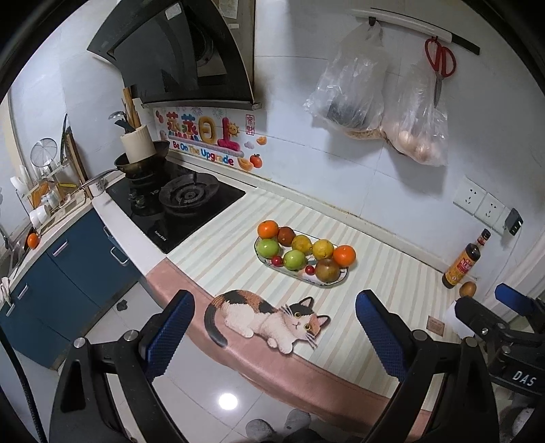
Let me check the distance from the gas hob @ (180, 204) to the oval plate @ (336, 281). A rough figure will do. Say it as you would aloud.
Answer: Six hundred four millimetres
camera to the gas hob @ (180, 204) distance pls
A rough figure will do. Say it as you would aloud.
Answer: Seven hundred twenty-nine millimetres
Now find how far pixel (259, 101) is from pixel (143, 354). A rough figure will do. Say it as you would aloud.
Answer: Seven hundred forty-nine millimetres
how far away is the oval plate @ (336, 281) from the camera in this shot
A rough figure will do. Say it as you would aloud.
Answer: Five hundred twenty-two millimetres
I'd like the distance from the camera to pixel (259, 101). A rough figure will do. Say it as you would aloud.
Answer: Six hundred twenty-one millimetres
For this image, determine the depth of pixel (337, 264). A rough figure will do. Say it as you would aloud.
Answer: Five hundred twenty-six millimetres
